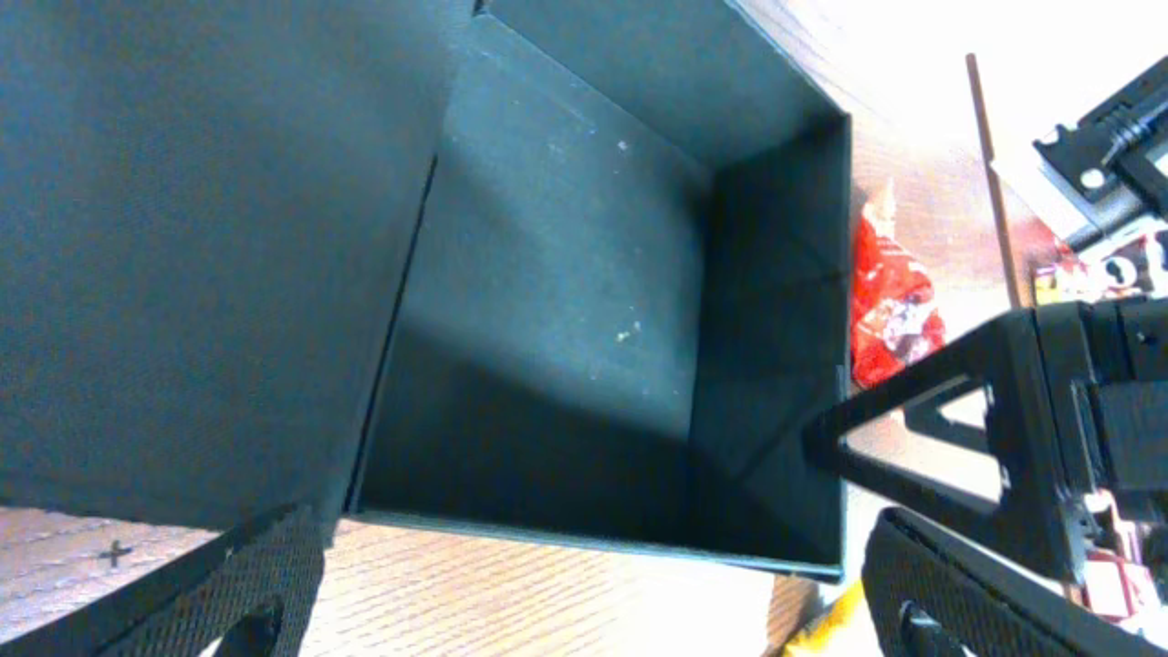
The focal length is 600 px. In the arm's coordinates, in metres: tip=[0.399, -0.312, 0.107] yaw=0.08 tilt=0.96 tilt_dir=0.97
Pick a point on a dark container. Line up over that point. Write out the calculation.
Dark container: at (513, 345)
Where the gripper would land: (336, 503)
Gap right in the picture ~ 0.059 m
Gap up in the picture ~ 0.056 m
Picture right, in the arm's axes = (cos(yaw), sin(yaw)) = (cos(0.08), sin(0.08)) = (0.997, 0.080)
Picture up, in the arm's axes = (-sin(yaw), cos(yaw)) = (-0.080, 0.997)
Move = gap right * picture right + gap up * picture up = 0.059 * (0.997, 0.080) + 0.056 * (-0.080, 0.997) = (0.054, 0.061) m
Target = tip + move = (0.399, -0.312) + (0.054, 0.061) = (0.453, -0.251) m
Length of the move = sqrt(0.054**2 + 0.061**2) = 0.081 m
Lined up already (within 0.02 m)? 0.081 >= 0.02, so no
